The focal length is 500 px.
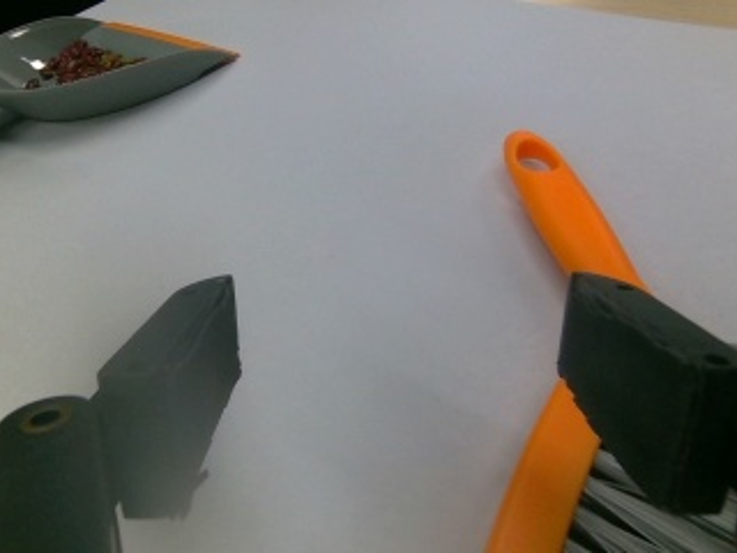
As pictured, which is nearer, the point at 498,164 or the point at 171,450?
the point at 171,450

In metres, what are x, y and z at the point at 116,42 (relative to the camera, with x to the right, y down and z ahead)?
(-0.206, -0.191, 0.401)

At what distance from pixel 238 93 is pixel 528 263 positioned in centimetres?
22.8

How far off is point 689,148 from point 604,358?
18.9cm

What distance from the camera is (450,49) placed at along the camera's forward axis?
12.57 inches

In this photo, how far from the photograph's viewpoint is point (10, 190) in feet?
0.95

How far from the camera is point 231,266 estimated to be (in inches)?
8.57

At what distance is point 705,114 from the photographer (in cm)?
23.8

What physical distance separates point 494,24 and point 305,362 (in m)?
0.27

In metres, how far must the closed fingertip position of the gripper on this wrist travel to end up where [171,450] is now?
0.06

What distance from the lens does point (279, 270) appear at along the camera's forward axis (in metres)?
0.21

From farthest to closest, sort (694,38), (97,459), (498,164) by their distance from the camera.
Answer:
(694,38) → (498,164) → (97,459)

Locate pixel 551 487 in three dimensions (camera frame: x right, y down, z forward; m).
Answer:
(0.049, 0.056, 0.134)

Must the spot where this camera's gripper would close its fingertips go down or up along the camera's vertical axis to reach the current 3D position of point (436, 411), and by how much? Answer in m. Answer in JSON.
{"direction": "down", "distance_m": 0.037}

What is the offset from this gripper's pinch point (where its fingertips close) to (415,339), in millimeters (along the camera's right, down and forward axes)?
(11, 16, 67)

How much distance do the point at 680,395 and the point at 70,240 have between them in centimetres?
26.4

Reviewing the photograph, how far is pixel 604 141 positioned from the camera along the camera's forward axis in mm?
237

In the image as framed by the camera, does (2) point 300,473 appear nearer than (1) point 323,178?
Yes

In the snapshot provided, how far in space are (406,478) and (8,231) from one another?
9.74 inches

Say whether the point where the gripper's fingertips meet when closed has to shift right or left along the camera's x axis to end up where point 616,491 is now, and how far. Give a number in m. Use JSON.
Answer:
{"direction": "right", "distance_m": 0.059}

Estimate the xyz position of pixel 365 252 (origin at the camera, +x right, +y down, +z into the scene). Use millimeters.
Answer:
(-2, -10, 212)

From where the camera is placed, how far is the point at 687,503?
6.9cm

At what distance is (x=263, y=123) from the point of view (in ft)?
0.96

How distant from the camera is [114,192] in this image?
0.27 metres

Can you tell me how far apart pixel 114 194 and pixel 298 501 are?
0.663 feet

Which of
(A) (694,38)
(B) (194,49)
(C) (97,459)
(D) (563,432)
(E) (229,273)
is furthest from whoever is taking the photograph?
(B) (194,49)
